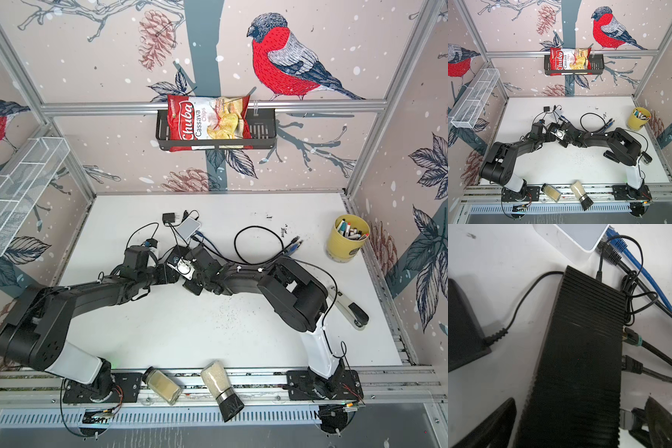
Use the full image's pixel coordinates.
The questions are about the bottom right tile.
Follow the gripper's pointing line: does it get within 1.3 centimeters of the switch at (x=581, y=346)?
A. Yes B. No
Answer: B.
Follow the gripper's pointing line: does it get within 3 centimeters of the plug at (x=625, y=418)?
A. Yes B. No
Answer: B.
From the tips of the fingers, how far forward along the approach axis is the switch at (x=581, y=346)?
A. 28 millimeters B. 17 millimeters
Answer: A.
